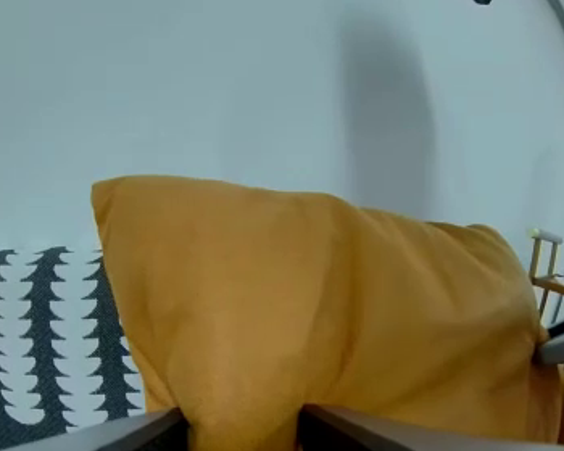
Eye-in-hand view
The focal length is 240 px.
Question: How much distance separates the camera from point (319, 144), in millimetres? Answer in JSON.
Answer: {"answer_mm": 321}

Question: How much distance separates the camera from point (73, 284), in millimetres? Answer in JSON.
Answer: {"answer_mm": 161}

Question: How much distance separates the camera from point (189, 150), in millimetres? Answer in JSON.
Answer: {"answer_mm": 258}

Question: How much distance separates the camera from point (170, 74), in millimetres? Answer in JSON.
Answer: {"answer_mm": 246}

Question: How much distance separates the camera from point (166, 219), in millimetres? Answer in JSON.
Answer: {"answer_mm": 109}

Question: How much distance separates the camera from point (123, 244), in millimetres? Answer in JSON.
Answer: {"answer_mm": 107}

